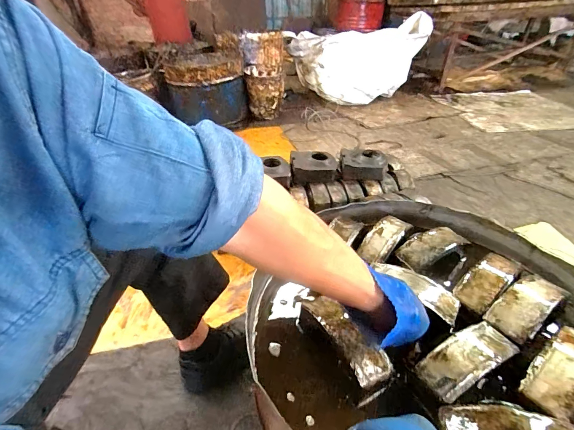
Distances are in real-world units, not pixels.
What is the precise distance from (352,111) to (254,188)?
2.56 metres

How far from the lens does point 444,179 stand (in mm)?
1700

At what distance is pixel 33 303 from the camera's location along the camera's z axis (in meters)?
0.23

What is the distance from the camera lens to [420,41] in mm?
2377

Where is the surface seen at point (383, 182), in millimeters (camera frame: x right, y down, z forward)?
(397, -134, 1305)

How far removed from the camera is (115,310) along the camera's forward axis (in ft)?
3.44

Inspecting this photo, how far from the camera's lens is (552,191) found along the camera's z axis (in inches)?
62.39

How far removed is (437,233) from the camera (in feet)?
2.14

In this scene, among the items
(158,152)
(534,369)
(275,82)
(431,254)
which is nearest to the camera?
(158,152)

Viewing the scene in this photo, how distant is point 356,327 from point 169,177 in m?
0.35

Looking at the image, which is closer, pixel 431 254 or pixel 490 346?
pixel 490 346

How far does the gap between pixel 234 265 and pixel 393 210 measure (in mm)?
657

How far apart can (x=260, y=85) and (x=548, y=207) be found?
1918 mm

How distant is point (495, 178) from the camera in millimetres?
1671

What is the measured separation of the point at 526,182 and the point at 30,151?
79.63 inches

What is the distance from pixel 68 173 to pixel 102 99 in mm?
56

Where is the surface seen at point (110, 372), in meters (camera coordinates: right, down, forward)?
(-0.472, 0.420, 0.850)

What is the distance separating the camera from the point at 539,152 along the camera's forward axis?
6.362ft

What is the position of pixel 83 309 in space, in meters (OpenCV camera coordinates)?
(-0.178, 0.083, 0.278)

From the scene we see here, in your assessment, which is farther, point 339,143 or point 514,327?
point 339,143

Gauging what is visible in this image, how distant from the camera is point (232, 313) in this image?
1.02 metres

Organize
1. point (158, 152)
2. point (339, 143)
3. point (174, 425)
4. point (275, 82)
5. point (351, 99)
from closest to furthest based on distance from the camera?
point (158, 152) → point (174, 425) → point (339, 143) → point (275, 82) → point (351, 99)

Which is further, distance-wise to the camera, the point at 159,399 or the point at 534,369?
the point at 159,399
